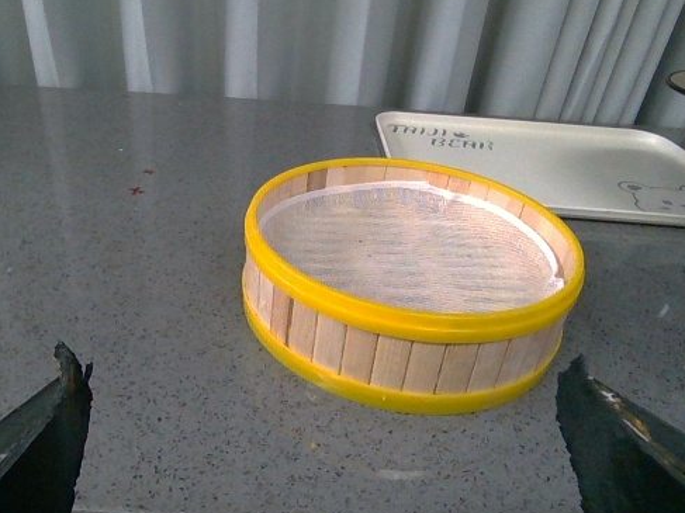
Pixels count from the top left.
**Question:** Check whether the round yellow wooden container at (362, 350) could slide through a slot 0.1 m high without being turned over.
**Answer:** yep

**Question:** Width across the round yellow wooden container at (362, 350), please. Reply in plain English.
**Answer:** Close to 0.184 m.

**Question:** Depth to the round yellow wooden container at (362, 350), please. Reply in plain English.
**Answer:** Estimated at 0.301 m.

